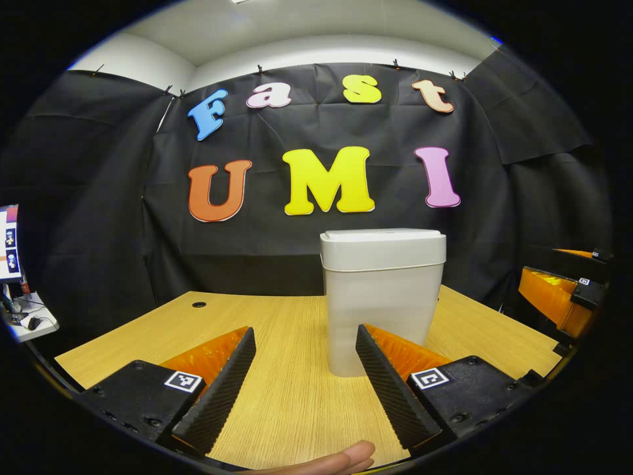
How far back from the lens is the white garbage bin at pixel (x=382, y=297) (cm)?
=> 26.4
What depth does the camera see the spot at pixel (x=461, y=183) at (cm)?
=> 71.1
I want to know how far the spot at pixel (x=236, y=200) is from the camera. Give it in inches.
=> 30.3
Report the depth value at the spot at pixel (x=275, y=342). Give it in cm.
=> 40.7
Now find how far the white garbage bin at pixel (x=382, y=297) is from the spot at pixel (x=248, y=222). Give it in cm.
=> 63.0
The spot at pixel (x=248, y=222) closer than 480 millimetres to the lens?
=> No
